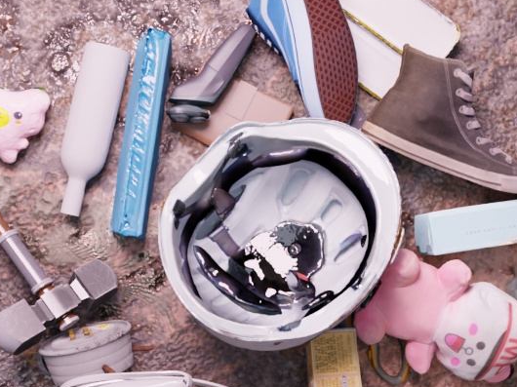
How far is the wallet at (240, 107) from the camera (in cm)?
105.6
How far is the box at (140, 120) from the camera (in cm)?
101.1
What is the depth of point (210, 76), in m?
1.007
